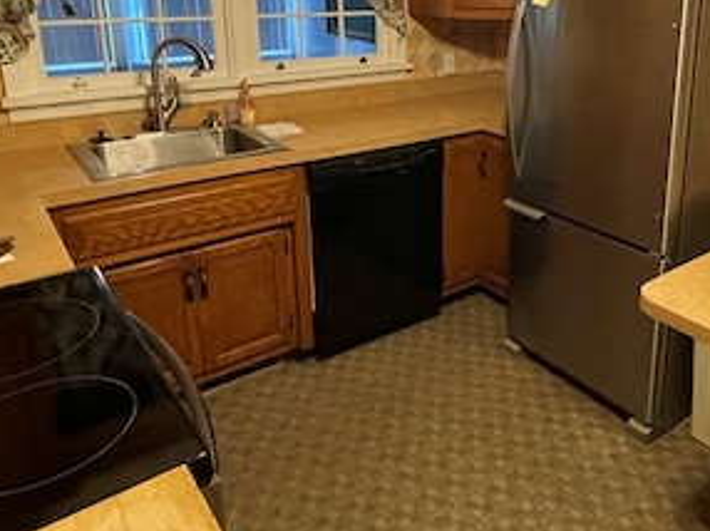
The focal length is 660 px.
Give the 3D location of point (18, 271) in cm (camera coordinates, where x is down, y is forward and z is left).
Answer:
(-1, 167, 71)

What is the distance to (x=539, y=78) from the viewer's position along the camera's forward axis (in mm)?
2263

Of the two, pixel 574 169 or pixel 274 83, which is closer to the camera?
pixel 574 169

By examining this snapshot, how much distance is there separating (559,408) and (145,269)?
1512mm

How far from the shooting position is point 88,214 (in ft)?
7.26

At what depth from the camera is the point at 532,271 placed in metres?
2.60

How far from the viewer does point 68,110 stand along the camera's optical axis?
263 cm

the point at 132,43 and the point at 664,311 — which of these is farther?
the point at 132,43

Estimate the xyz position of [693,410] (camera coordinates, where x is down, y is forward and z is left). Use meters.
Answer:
(0.50, 2.22, -1.17)

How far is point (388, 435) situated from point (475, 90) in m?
1.87

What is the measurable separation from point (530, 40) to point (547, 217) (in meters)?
0.67

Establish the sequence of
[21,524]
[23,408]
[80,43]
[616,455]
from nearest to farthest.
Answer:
[21,524]
[23,408]
[616,455]
[80,43]

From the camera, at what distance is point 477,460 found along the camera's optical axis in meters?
2.28

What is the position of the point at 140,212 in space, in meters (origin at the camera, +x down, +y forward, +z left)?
(-0.20, 2.28, 0.64)

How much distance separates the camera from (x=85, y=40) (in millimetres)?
2683

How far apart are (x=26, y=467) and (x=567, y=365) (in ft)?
6.32

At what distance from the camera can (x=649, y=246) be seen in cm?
208

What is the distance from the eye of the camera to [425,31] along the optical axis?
3211 millimetres

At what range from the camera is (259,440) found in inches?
97.7

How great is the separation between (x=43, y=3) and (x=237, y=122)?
0.79 metres

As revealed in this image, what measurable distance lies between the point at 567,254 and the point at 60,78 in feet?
6.52

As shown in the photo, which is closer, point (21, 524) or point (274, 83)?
point (21, 524)

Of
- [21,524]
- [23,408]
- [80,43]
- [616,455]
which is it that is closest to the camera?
[21,524]
